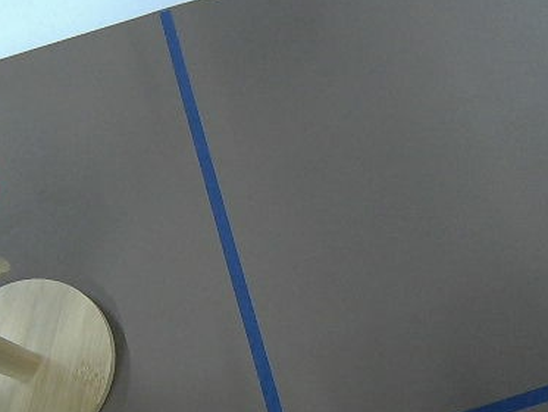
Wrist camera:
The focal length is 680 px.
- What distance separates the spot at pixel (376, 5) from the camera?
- From the lens, the spot at pixel (376, 5) is about 58.3 cm away.
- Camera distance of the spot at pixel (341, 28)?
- The distance from the camera to the spot at pixel (341, 28) is 57.7 cm.
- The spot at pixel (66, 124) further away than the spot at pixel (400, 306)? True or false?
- true
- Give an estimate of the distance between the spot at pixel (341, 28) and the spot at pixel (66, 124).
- The spot at pixel (341, 28) and the spot at pixel (66, 124) are 23.9 cm apart.
